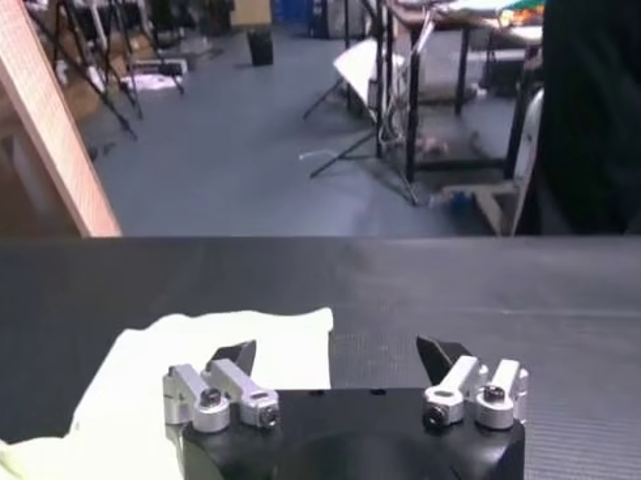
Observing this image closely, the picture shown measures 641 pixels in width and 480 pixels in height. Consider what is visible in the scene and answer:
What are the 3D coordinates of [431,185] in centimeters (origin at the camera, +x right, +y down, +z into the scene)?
(56.0, -27.2, 218.1)

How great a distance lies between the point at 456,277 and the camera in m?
0.345

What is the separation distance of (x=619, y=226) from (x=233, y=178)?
1985 mm

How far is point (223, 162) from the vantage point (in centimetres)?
268.8

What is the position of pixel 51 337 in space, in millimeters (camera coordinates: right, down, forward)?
(-203, 74, 320)

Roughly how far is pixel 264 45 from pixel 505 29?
4107mm

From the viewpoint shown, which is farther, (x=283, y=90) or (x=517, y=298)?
(x=283, y=90)

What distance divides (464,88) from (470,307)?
3219mm

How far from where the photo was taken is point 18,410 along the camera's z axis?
26.8 cm

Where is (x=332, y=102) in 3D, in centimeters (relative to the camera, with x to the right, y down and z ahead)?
(9.4, -111.6, 351.0)

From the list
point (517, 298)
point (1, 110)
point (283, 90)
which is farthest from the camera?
point (283, 90)

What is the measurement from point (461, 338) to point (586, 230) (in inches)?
30.32

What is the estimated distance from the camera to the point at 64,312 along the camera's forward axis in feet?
1.118

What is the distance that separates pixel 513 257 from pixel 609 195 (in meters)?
0.643

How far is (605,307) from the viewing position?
308mm

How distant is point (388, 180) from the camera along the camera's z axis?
2.274 m

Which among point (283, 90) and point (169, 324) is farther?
point (283, 90)

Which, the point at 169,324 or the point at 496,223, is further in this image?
the point at 496,223

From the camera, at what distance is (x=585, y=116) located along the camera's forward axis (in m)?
0.841

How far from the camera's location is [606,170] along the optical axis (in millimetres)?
837

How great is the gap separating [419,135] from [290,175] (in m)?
0.899

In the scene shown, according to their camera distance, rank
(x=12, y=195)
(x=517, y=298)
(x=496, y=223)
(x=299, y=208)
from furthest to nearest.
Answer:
(x=299, y=208)
(x=496, y=223)
(x=12, y=195)
(x=517, y=298)

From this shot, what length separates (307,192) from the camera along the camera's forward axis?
2.265m
